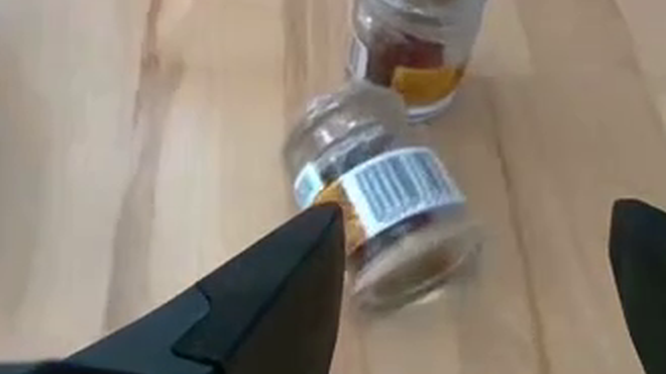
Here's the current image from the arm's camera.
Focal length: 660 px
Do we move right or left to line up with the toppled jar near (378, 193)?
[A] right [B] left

B

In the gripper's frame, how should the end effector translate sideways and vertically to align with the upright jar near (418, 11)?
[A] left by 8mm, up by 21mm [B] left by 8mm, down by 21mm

A

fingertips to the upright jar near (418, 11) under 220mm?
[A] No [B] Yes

B

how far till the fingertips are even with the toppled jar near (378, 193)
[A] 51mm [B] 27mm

A

